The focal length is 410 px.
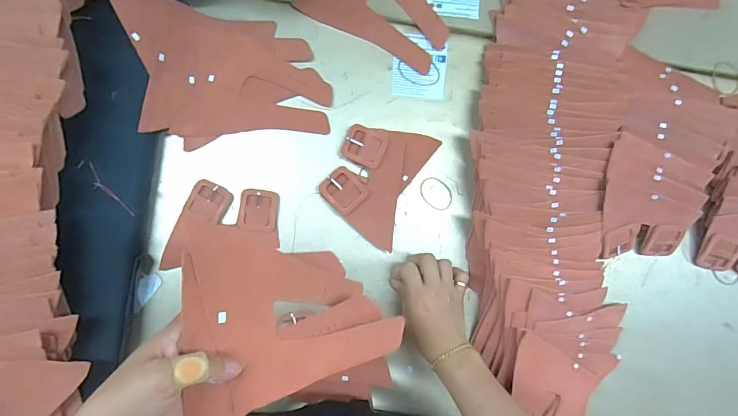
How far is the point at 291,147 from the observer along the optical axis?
53.4 cm

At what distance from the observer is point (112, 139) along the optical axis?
1.550 ft

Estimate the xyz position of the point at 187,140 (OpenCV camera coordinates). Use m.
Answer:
(-0.225, -0.084, 0.507)

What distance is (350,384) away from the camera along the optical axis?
51.4 cm

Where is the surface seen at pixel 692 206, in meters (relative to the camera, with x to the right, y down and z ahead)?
(0.417, -0.002, 0.527)

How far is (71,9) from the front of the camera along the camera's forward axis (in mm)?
452

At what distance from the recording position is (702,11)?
0.573 m

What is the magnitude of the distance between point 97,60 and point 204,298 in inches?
13.63

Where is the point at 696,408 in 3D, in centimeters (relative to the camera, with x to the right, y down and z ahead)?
(45.2, 27.6, 56.3)

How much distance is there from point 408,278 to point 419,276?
0.013m

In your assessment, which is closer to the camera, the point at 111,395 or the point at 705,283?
the point at 111,395

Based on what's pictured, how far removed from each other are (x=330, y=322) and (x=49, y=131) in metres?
0.364

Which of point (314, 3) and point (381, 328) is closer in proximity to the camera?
point (381, 328)

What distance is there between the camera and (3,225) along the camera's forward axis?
1.389 feet

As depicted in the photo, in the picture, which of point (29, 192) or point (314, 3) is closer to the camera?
point (29, 192)

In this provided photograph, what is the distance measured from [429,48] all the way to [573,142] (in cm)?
21.9

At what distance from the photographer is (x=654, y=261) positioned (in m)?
0.564

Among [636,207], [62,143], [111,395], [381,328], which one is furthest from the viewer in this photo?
[636,207]

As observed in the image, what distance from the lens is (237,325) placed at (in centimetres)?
31.5

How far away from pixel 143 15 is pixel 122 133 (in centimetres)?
13.8

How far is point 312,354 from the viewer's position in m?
0.324

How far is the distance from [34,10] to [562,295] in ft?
2.174

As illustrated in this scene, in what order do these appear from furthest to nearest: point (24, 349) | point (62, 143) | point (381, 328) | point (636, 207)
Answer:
point (636, 207), point (62, 143), point (24, 349), point (381, 328)
